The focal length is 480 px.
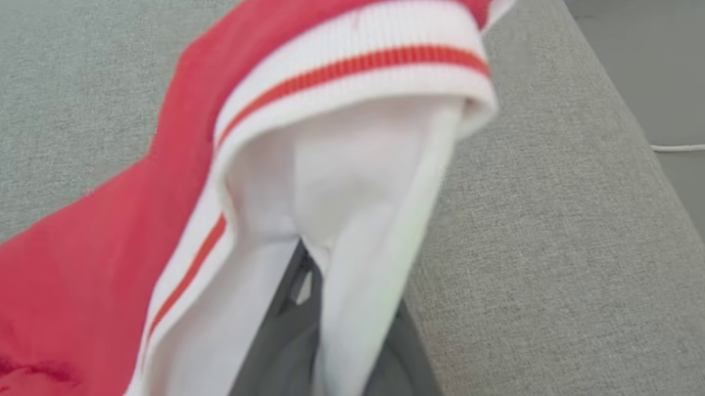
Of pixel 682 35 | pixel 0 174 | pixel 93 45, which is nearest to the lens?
pixel 0 174

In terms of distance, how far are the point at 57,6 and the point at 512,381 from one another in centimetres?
37.0

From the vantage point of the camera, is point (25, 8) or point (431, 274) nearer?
point (431, 274)

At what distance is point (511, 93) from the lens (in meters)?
0.28

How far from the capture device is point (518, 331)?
0.22 m

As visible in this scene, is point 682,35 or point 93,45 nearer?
point 93,45

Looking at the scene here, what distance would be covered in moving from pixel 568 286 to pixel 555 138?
84 mm

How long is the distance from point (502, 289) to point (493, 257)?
16 millimetres

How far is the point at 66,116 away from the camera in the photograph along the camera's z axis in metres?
0.27

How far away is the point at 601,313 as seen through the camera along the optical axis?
0.744ft

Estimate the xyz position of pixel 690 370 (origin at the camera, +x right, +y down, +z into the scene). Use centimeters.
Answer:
(15.1, 7.7, 21.9)

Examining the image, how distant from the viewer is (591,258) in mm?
238

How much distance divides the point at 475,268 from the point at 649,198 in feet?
0.36

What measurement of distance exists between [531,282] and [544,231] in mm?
28

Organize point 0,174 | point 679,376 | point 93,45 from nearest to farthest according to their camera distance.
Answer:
point 679,376 < point 0,174 < point 93,45

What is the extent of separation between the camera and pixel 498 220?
0.24 metres

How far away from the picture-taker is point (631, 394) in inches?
8.41

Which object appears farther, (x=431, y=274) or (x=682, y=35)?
(x=682, y=35)

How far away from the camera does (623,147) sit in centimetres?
27.2

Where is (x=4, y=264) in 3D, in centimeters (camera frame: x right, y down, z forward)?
(-16.0, 3.1, 21.7)

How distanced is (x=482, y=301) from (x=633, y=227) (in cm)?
9.2

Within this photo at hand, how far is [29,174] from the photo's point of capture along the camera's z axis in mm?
256

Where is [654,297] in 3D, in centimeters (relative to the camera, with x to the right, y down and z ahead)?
(14.3, 4.7, 23.2)
